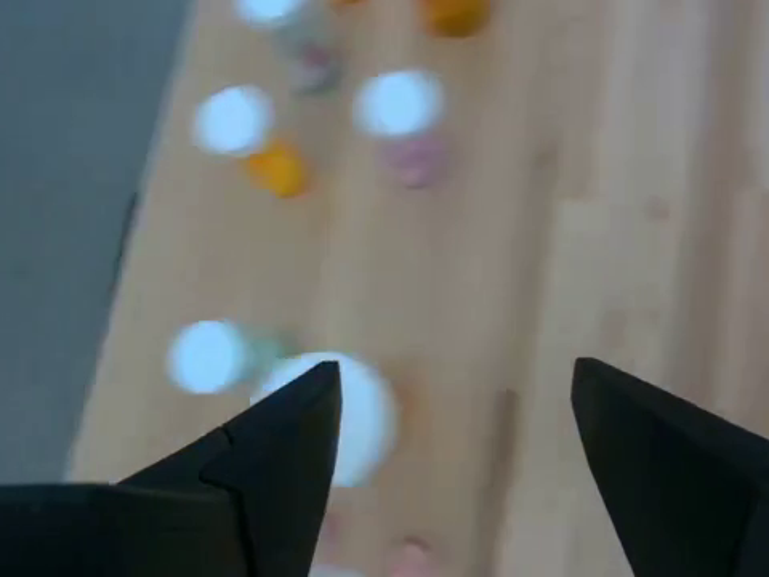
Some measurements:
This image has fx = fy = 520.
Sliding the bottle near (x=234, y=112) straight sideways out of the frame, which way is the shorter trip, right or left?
Left
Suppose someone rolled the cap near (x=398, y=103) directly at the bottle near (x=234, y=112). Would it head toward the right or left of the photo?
Left
